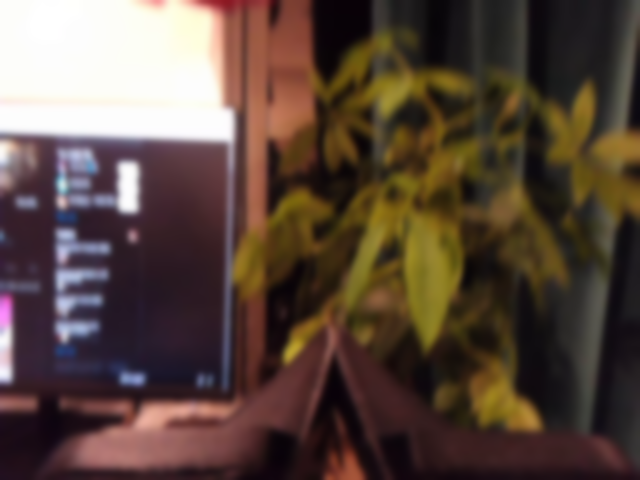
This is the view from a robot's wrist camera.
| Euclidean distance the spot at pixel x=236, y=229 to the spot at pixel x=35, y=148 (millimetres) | 233 |
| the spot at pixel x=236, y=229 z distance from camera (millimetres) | 502 |
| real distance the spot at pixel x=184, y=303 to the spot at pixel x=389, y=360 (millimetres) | 230 |
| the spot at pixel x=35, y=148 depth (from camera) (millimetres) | 495 |
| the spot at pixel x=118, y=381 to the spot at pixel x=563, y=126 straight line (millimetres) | 550 |
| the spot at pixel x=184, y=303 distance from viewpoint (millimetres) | 501 |
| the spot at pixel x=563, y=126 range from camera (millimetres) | 472 |
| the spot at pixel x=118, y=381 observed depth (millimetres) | 509 |
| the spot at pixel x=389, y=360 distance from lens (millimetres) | 470 |
